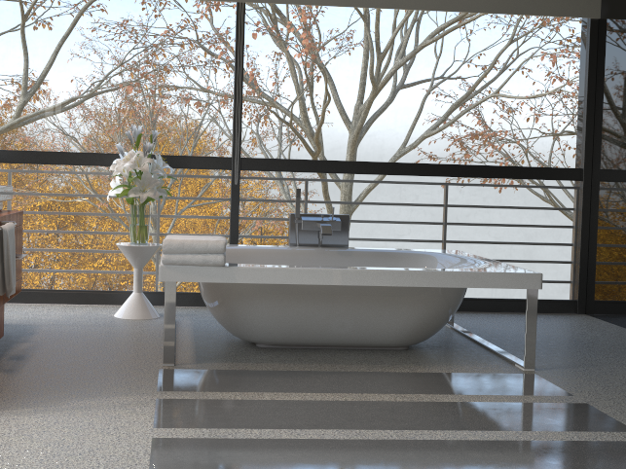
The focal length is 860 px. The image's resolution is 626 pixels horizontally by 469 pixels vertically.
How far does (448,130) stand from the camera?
8175mm

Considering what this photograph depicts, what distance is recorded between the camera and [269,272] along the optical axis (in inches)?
170

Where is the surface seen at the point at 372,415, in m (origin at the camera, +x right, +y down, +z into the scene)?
(0.24, 0.74, 3.56)

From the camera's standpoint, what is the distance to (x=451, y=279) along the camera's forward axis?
4460 mm

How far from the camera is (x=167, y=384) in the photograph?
12.8 ft

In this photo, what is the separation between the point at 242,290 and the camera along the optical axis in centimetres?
455

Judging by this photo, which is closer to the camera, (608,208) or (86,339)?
(86,339)

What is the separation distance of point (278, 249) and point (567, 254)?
4.03 meters

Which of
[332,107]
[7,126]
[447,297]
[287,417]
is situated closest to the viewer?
[287,417]

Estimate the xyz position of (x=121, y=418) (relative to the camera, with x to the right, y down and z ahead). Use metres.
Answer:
(-0.75, 0.72, 3.33)

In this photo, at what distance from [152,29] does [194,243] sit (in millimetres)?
4327

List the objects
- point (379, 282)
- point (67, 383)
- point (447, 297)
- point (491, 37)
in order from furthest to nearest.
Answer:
point (491, 37)
point (447, 297)
point (379, 282)
point (67, 383)

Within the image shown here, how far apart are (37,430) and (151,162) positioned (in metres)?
2.61

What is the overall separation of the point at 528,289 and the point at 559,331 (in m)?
1.43

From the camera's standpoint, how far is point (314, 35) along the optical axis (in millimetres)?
8015

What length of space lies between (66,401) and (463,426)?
1.61m

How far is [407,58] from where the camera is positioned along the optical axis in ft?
62.1

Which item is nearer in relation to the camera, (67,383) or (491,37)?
(67,383)

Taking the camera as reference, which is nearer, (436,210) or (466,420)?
(466,420)

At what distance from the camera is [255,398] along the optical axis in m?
3.74

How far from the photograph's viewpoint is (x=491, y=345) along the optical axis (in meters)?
5.09

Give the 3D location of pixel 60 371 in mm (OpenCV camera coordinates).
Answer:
(-1200, 652, 4053)

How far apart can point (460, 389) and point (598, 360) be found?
1213 millimetres
